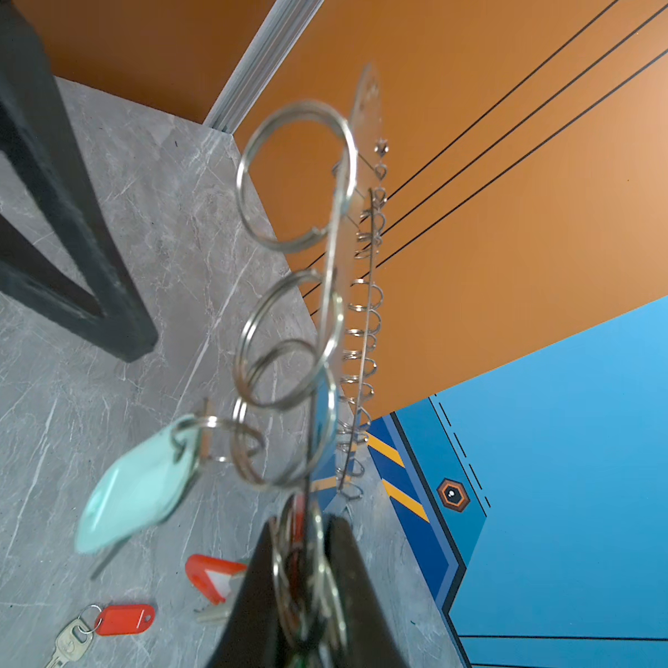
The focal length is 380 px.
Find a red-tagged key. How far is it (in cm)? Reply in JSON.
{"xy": [123, 620], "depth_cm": 32.1}
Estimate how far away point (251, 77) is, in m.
0.694
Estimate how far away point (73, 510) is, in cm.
33.6
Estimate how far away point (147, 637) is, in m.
0.333
